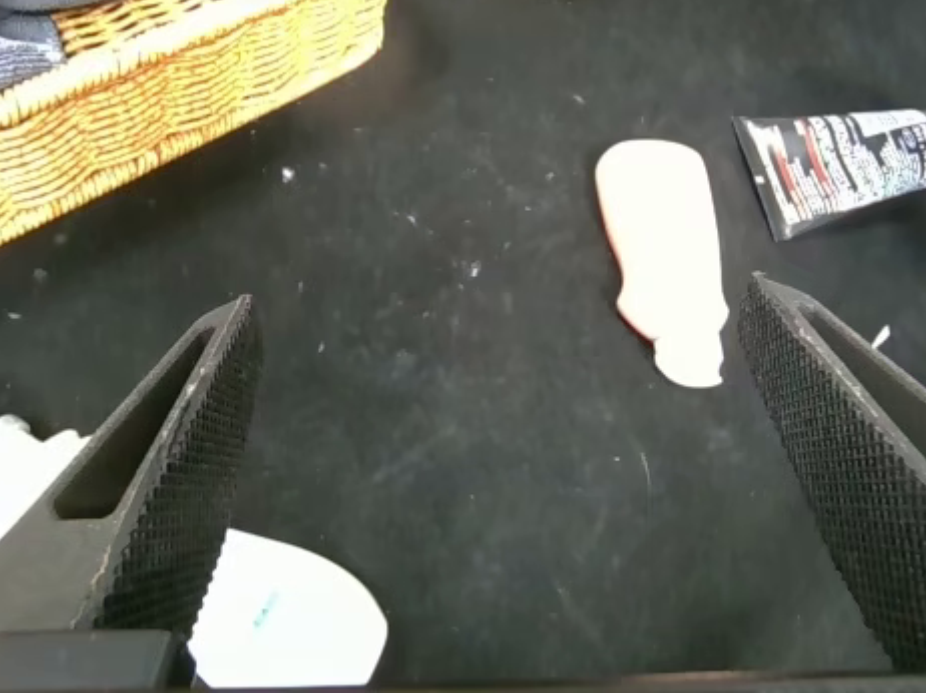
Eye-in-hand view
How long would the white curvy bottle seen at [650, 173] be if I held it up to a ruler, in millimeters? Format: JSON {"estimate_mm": 116}
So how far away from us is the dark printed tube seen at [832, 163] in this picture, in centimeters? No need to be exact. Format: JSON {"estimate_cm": 35}
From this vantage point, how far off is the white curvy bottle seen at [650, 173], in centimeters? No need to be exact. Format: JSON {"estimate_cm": 30}
